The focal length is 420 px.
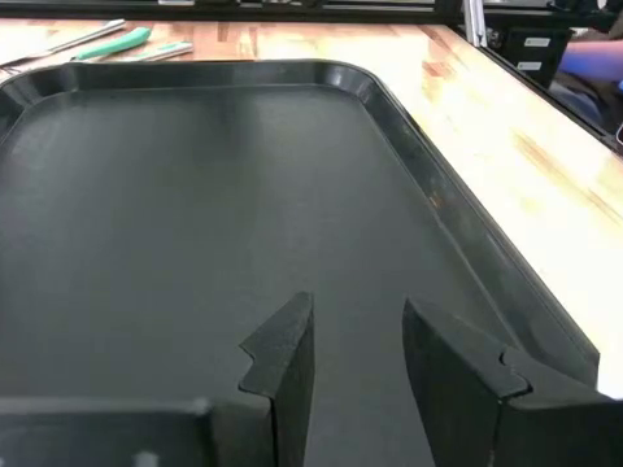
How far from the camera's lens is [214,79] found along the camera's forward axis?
0.44 metres

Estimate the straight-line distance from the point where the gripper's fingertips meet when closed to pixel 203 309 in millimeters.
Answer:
114

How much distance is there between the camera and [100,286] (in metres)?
0.21

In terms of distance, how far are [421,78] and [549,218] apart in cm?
25.6

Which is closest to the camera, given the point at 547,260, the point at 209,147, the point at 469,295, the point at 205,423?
the point at 205,423

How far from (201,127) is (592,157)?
0.34m

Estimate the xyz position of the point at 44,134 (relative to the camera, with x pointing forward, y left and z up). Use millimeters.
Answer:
(335, 211, 78)

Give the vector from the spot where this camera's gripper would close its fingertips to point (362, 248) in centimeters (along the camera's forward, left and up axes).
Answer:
(12.8, -1.6, 1.2)

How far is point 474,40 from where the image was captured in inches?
23.44

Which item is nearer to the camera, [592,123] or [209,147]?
[209,147]

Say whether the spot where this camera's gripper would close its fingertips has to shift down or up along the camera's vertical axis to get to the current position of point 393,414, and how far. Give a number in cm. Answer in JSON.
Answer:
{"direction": "down", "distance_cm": 5.2}

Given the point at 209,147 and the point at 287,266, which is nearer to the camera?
the point at 287,266

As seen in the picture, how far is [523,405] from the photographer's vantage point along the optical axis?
0.178 ft

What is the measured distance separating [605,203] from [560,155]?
69 millimetres

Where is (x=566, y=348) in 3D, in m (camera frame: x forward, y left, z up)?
(0.187, -0.117, -0.053)

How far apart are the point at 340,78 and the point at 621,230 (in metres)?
0.29

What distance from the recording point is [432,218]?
10.24 inches

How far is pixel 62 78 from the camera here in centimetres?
40.6

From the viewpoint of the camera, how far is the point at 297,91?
16.86 inches

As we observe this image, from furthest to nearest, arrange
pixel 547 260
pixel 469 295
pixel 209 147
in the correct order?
pixel 209 147 → pixel 547 260 → pixel 469 295

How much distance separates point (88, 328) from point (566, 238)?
11.42 inches

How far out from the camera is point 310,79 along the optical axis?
1.484ft

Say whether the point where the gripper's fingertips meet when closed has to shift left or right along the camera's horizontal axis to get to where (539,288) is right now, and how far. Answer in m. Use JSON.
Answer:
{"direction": "right", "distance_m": 0.099}

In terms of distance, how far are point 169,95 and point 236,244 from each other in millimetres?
228

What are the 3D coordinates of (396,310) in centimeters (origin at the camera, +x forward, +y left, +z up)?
(20.6, -4.2, -3.8)

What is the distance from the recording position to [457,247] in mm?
242

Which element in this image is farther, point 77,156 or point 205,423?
point 77,156
